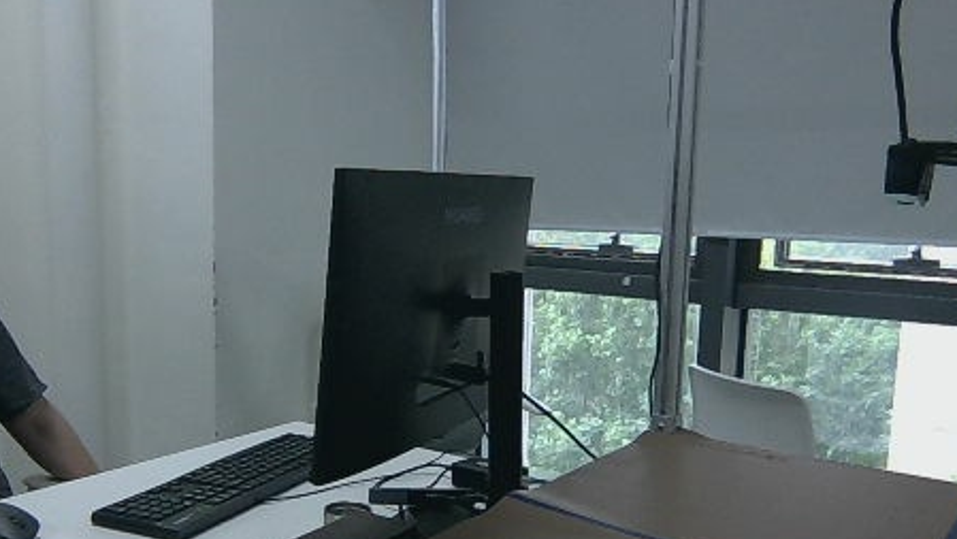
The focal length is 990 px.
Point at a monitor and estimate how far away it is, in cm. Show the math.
Pixel: (420, 354)
Opposite edges: (418, 444), (433, 174)
Apparent size = sqrt((433 - 418)^2 + (444 - 174)^2) = 270 px
Actual size ≈ 31.3 cm
Distance from the camera = focal length * actual size / apparent size = 990 * 31.3 / 270 = 114.8 cm
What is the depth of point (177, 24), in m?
2.253
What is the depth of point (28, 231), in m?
2.411
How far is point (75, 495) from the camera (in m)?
1.339
